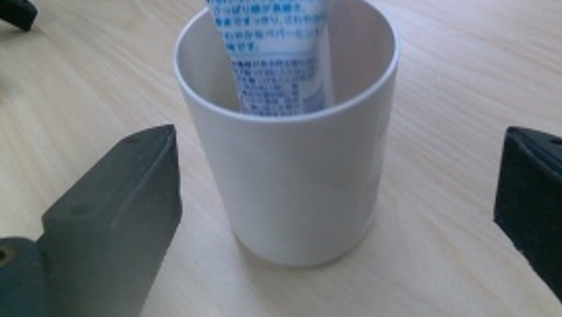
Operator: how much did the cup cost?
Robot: i can't tell the cup's price from a photo.
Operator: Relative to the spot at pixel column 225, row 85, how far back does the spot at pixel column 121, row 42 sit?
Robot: 5.8 inches.
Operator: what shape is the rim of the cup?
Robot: the rim is round.
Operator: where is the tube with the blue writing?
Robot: it's standing inside the cup.
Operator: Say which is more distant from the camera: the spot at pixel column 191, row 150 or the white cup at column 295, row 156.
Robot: The spot at pixel column 191, row 150.
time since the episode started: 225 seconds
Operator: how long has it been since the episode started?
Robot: it's been 225 seconds since the episode started.
